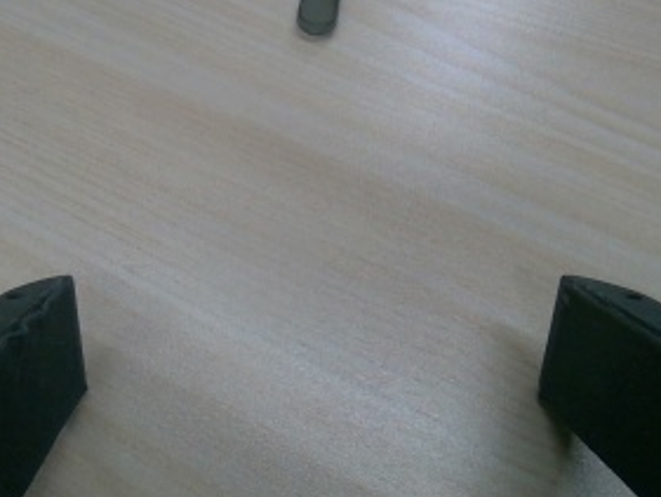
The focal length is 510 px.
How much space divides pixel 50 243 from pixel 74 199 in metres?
0.013

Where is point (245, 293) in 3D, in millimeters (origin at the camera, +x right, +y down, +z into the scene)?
(-18, 10, 108)

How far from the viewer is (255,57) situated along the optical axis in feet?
0.465

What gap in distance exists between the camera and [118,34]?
0.463ft

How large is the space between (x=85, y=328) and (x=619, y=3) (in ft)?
0.581

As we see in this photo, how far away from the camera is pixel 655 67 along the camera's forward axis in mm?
155

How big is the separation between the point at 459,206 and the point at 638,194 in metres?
0.044

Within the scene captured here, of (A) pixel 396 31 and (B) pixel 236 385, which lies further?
(A) pixel 396 31

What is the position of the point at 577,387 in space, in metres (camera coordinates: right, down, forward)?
(0.037, 0.021, 0.083)

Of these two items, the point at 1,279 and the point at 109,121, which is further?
the point at 109,121

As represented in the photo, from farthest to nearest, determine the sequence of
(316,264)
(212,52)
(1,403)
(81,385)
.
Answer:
(212,52), (316,264), (81,385), (1,403)

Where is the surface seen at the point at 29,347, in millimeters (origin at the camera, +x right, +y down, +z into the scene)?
(-41, 14, 65)

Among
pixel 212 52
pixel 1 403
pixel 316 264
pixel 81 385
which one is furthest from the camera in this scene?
pixel 212 52

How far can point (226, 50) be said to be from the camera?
14.2cm

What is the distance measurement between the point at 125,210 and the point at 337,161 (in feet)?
0.171

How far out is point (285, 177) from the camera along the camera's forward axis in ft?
0.405

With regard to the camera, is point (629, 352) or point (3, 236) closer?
point (629, 352)

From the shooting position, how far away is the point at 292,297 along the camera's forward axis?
109 millimetres

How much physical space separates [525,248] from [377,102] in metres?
0.052

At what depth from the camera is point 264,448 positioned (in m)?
0.094

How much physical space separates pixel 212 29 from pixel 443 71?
0.066 meters

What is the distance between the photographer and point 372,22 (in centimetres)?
15.3

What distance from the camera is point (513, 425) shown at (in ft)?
0.334
